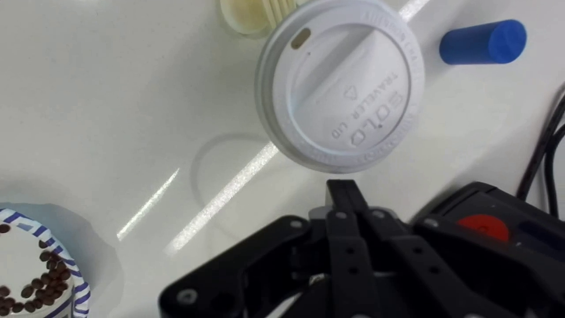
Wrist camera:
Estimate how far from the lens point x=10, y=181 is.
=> About 26.8 cm
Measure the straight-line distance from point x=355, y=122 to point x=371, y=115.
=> About 0.8 cm
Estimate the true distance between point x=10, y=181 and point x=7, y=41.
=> About 11.2 cm
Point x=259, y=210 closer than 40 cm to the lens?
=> Yes
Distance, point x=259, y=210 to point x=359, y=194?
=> About 16.8 cm
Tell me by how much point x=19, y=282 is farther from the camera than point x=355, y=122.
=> About 13.4 cm
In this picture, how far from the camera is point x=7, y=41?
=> About 24.1 cm
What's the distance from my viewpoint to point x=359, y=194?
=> About 14.9 cm
